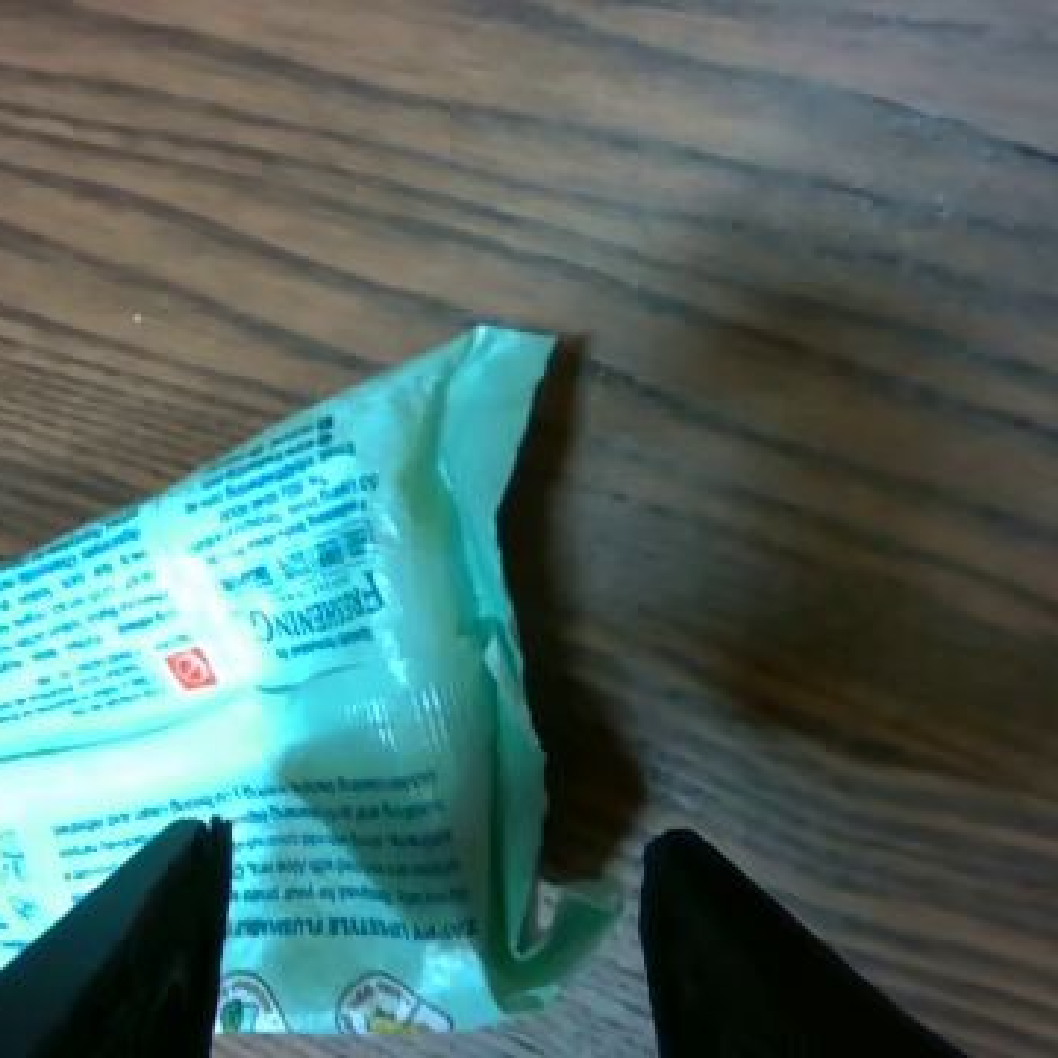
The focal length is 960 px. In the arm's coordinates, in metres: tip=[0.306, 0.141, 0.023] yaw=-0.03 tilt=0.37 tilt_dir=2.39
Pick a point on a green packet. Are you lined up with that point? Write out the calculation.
Green packet: at (236, 659)
Where the gripper would land: (455, 846)
Gap right in the picture: about -0.026 m
Gap up in the picture: about 0.018 m
Picture right, in the arm's axes = (cos(yaw), sin(yaw)) = (cos(-0.03), sin(-0.03)) = (1.000, -0.030)
Picture up, in the arm's axes = (-sin(yaw), cos(yaw)) = (0.030, 1.000)
Move = gap right * picture right + gap up * picture up = -0.026 * (1.000, -0.030) + 0.018 * (0.030, 1.000) = (-0.025, 0.019) m
New position = tip + move = (0.306, 0.141) + (-0.025, 0.019) = (0.281, 0.160) m
Distance to move = sqrt((-0.025)^2 + 0.019^2) = 0.031 m
Lined up (within 0.02 m)? 0.031 >= 0.02, so no
